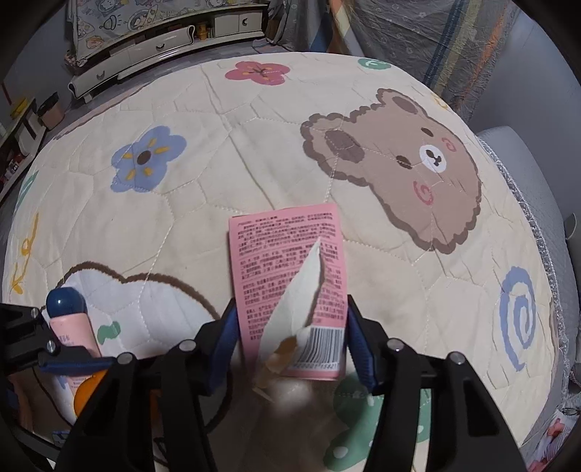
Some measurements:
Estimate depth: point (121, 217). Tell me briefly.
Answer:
About 0.131 m.
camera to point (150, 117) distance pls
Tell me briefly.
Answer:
Close to 0.172 m.
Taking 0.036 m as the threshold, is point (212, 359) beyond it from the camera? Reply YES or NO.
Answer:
YES
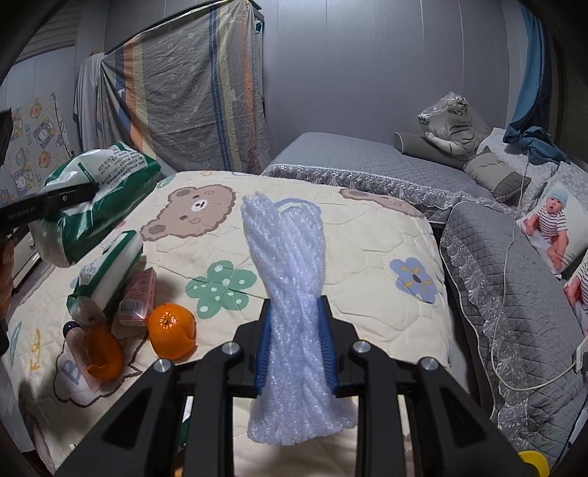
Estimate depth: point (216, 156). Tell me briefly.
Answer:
About 1.429 m.
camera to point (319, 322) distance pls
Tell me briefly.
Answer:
Close to 0.103 m.
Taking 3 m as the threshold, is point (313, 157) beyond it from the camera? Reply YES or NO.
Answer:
NO
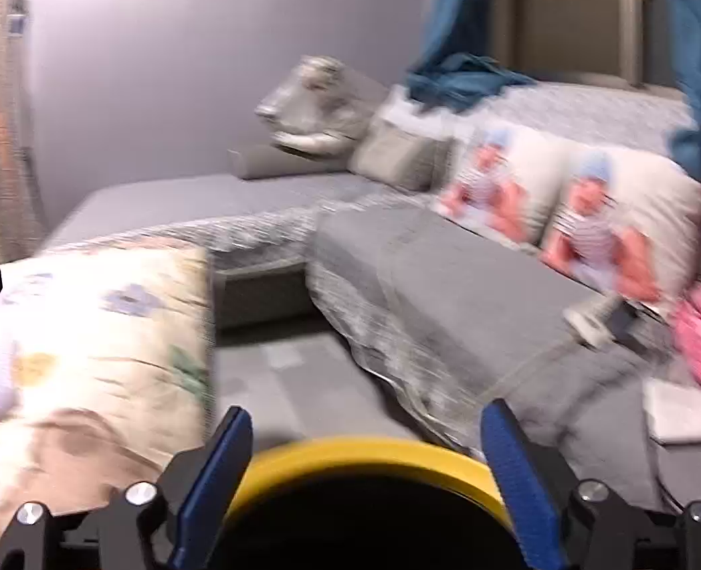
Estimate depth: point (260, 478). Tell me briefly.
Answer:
About 0.265 m.
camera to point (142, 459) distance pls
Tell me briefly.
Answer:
Close to 0.275 m.
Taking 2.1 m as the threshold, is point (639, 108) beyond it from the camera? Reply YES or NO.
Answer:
NO
